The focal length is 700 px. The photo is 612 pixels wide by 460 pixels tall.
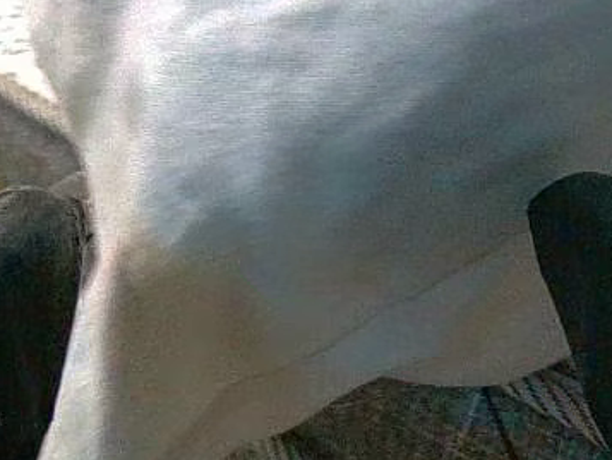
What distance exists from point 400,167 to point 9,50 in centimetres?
23.3

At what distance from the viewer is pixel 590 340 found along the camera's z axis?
0.089 meters

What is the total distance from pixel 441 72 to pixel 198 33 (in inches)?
1.29

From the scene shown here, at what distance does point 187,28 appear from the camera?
9.2 centimetres

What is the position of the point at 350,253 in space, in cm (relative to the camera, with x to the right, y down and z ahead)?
(0.6, 0.3, 9.6)

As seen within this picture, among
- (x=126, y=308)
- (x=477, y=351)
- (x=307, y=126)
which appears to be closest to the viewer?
(x=307, y=126)

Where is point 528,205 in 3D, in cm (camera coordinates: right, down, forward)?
(3.1, -0.4, 9.8)

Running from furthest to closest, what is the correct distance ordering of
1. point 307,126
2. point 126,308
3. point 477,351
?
point 477,351, point 126,308, point 307,126

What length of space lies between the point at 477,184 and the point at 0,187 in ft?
0.722

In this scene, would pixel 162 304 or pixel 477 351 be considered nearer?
pixel 162 304

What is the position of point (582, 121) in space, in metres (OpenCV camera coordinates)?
(0.036, -0.014, 0.092)

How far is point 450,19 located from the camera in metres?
0.079

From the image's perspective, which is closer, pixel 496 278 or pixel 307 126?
pixel 307 126

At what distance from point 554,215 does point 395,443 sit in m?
0.107

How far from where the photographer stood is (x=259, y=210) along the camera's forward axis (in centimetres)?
8.9

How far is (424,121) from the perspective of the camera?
85 millimetres

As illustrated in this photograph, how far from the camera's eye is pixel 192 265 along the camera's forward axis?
96 mm

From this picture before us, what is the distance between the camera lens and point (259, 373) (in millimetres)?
117

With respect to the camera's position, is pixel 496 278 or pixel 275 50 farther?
pixel 496 278

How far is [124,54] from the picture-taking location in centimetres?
10.5

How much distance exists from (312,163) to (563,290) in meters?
0.037

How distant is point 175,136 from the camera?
0.306ft
